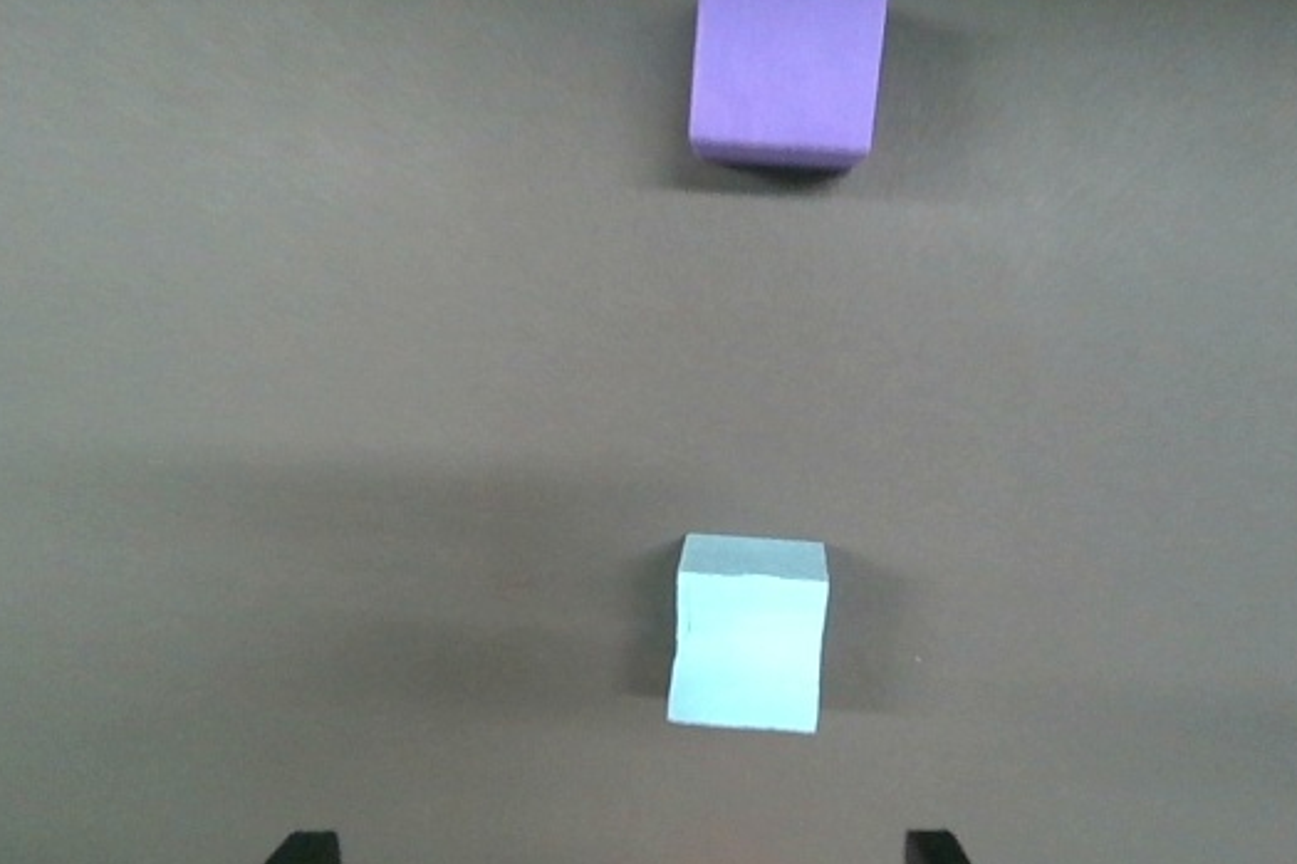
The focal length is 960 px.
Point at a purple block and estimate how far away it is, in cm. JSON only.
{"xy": [790, 28], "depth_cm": 31.0}
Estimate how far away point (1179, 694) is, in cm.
41.7
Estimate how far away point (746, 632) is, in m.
0.363
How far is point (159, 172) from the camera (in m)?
0.398
